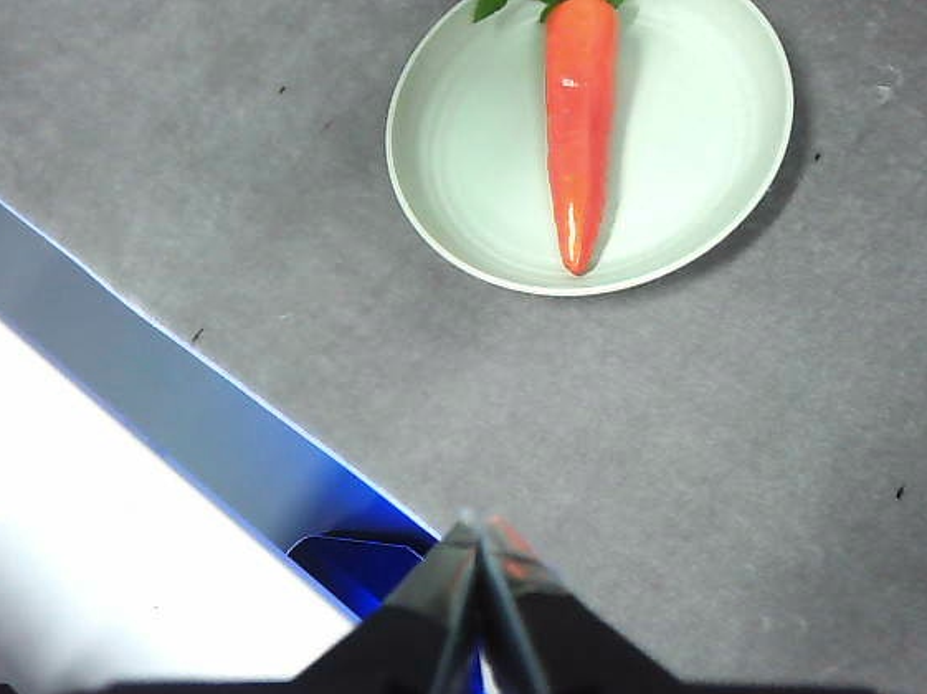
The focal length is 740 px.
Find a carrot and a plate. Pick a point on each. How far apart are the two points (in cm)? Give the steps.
Carrot: at (582, 121), depth ≈ 35.6 cm
Plate: at (683, 147), depth ≈ 37.3 cm
Gap in the image plane ≈ 5.3 cm
Depth gap = 37.3 - 35.6 = 1.7 cm
Total distance = sqrt(gap in the image plane^2 + depth gap^2) = sqrt(5.3^2 + 1.7^2) = 5.6 cm
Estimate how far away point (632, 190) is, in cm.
37.3
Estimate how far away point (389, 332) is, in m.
0.379
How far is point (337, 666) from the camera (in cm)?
8.0
